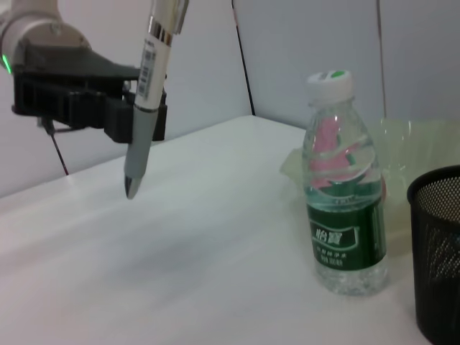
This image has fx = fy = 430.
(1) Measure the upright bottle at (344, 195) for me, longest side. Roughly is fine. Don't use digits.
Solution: Eighteen centimetres.
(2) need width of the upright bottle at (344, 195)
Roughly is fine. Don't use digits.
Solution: Six centimetres.
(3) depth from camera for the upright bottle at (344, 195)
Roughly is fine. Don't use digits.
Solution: Thirty-two centimetres.
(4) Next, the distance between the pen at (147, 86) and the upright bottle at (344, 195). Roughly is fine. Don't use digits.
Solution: Sixteen centimetres.
